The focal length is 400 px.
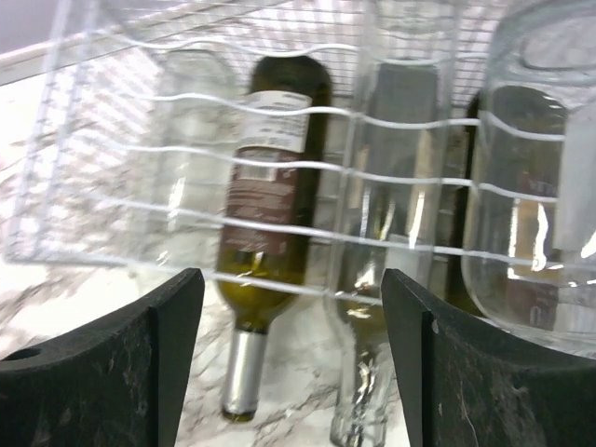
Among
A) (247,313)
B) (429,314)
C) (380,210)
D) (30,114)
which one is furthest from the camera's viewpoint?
(30,114)

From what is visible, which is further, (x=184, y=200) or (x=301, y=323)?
(x=184, y=200)

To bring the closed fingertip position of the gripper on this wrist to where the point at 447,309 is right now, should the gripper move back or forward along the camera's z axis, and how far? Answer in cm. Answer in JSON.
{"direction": "back", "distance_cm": 4.8}

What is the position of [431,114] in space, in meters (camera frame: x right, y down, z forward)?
(0.093, -0.076, 0.277)

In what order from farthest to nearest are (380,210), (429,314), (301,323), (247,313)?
1. (301,323)
2. (247,313)
3. (380,210)
4. (429,314)

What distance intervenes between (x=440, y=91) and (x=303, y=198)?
0.123 meters

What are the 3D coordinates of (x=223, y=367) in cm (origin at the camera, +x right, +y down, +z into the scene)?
(-6.8, 13.2, 37.0)

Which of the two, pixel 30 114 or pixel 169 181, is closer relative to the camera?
pixel 169 181

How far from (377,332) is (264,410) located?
14.8 centimetres

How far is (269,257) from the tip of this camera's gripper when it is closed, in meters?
0.150

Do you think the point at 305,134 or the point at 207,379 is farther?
the point at 207,379

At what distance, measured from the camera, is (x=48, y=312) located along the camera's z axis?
40.6 centimetres

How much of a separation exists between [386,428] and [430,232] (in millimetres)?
176

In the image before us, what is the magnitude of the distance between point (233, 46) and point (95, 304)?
292 mm

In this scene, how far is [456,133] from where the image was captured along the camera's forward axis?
35.8 cm

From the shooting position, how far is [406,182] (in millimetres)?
272

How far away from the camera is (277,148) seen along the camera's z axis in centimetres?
30.5

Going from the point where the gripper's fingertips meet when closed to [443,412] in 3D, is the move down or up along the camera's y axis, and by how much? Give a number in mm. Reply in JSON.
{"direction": "down", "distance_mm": 20}

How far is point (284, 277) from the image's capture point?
304mm

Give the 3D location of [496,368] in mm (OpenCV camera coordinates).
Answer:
(30, 22, 60)

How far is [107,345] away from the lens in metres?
0.081

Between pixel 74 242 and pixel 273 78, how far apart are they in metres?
0.264

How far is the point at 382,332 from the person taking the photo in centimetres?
27.6

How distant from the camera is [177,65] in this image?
42.3 cm

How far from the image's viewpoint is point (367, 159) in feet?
0.904

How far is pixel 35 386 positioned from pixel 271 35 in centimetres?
41.2

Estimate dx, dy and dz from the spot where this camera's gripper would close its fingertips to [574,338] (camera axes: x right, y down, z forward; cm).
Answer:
(13.8, 3.7, 4.5)
